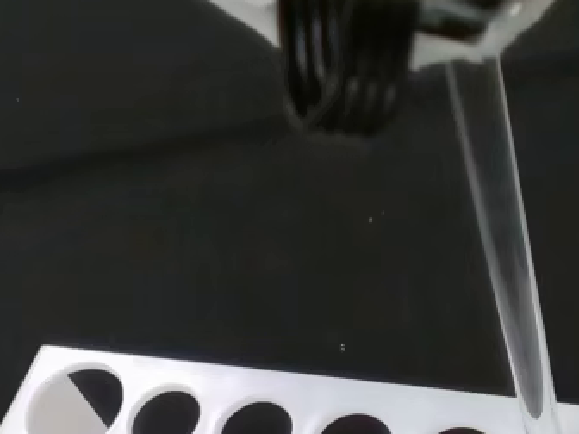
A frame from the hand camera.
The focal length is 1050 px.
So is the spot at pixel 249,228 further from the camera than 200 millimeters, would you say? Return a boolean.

True

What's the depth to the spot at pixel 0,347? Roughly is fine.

It's 46 centimeters away.

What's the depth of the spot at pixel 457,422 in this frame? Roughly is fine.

It's about 28 centimeters away.

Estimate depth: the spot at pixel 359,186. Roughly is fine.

Estimated at 48 centimeters.

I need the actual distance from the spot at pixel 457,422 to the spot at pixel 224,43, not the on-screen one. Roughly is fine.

Approximately 34 centimeters.

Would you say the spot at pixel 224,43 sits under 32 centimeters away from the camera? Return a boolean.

False

